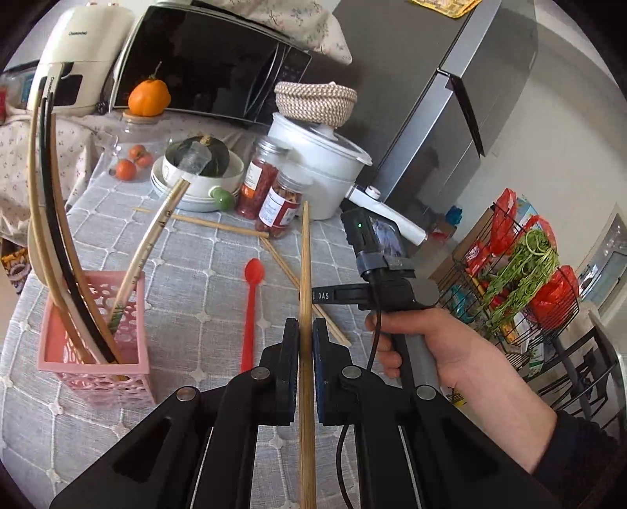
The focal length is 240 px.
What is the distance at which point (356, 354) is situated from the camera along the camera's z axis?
316 mm

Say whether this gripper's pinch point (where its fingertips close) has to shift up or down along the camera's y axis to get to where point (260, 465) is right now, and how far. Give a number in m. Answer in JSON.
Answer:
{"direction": "down", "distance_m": 0.148}

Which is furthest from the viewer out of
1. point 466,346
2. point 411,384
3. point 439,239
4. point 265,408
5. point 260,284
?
point 439,239

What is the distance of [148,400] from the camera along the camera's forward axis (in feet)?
0.452

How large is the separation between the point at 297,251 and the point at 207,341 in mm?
243

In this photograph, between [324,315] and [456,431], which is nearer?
[456,431]

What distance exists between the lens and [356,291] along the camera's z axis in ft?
0.774

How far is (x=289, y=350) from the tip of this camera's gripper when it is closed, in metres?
0.037

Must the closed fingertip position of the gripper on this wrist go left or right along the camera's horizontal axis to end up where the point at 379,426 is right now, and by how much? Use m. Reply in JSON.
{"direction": "right", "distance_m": 0.021}

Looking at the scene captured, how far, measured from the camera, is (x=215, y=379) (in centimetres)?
20.8

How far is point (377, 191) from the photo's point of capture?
0.517 m

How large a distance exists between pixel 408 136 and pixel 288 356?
2.136 feet

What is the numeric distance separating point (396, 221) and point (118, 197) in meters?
0.573

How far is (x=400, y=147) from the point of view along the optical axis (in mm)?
562

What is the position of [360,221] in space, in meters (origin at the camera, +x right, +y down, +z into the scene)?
(0.056, -0.045, 0.242)

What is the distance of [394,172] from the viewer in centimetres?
59.2

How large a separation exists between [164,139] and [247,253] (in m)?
0.321

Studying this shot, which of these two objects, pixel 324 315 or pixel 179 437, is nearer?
pixel 179 437

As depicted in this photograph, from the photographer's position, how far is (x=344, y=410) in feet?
0.220

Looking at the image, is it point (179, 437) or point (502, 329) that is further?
point (502, 329)

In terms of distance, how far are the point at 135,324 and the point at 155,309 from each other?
0.065 m

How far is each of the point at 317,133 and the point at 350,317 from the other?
375 millimetres

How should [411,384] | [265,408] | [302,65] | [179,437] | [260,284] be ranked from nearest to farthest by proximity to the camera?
[179,437]
[265,408]
[411,384]
[260,284]
[302,65]

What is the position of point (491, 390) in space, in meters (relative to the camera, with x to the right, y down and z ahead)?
(0.178, 0.121, 0.154)

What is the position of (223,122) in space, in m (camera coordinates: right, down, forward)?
(-0.230, -0.394, 0.552)

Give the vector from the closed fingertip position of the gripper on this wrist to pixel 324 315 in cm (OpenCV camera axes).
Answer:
(2.7, 4.0, 21.2)

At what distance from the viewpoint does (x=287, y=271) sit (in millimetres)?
381
